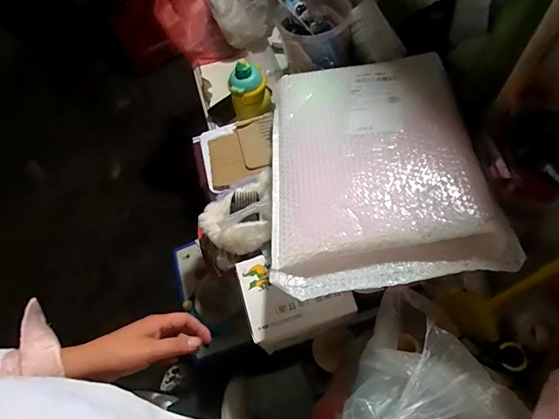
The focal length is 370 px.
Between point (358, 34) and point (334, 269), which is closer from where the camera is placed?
point (334, 269)

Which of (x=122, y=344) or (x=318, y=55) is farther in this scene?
(x=318, y=55)

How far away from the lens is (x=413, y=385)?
0.367m

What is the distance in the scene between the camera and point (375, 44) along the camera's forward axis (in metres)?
0.601

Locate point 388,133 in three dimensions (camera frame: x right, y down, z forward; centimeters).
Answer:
(14.2, -9.9, 48.2)

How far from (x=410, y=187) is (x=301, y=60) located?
0.304 meters

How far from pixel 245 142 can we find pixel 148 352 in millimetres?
406

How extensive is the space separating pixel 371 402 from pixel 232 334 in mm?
553

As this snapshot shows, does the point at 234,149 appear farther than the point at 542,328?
Yes

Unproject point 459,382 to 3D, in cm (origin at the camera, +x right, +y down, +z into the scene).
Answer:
(18.7, 18.0, 37.1)

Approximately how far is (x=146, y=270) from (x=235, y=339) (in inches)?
34.90

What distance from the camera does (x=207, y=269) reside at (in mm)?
928

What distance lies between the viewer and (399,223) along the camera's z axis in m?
0.416

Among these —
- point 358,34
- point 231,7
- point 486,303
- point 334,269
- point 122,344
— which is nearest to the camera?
point 122,344

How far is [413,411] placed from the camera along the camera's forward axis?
1.151 feet

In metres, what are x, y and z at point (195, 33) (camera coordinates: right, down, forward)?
(-0.210, -0.443, 0.961)

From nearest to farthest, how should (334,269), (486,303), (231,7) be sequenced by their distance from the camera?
(334,269)
(486,303)
(231,7)

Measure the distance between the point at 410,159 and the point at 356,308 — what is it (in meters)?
0.225

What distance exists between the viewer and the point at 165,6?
0.935m

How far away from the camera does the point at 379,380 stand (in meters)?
0.447

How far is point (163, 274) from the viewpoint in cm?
166.9

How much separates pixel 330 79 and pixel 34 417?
524 mm

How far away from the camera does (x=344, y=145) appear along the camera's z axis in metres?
0.485
